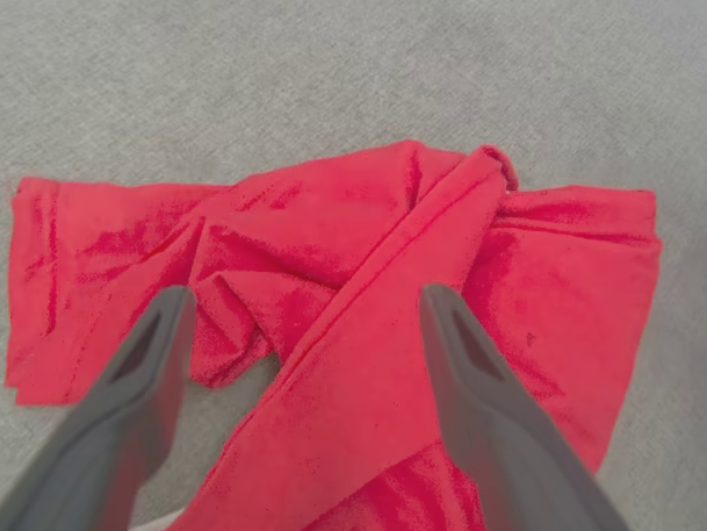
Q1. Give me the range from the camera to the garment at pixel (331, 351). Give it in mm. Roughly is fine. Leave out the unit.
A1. 190

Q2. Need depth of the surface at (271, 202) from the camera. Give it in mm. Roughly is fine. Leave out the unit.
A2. 224

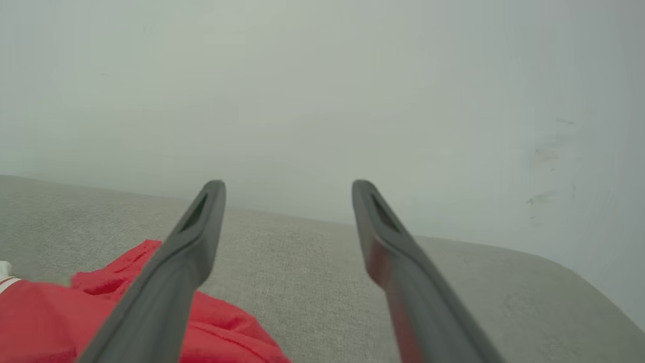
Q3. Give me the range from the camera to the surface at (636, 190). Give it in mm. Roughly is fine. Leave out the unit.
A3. 619

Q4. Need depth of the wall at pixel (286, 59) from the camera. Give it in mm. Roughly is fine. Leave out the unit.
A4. 559

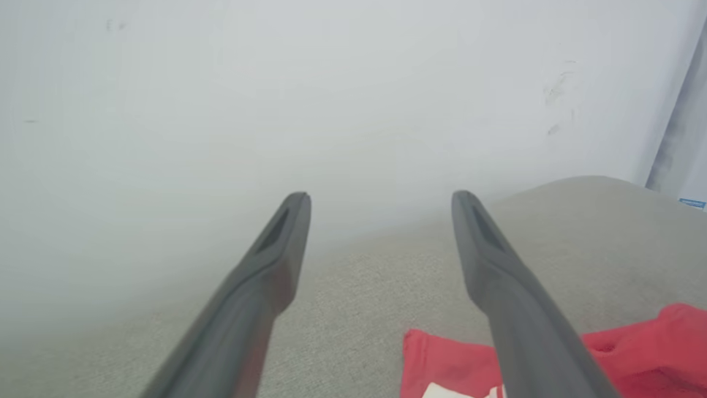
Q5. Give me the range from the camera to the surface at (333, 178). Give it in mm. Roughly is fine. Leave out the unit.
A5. 580

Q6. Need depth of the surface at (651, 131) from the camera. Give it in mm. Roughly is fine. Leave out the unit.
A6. 925

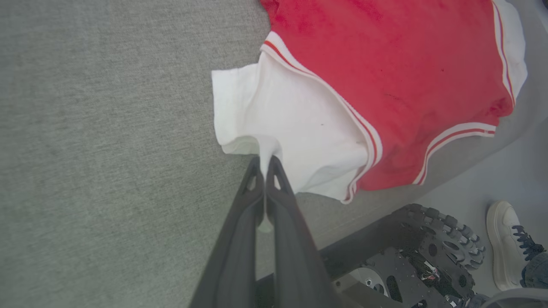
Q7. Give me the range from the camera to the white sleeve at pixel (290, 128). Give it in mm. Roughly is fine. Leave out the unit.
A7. 151

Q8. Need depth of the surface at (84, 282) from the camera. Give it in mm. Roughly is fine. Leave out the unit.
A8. 119

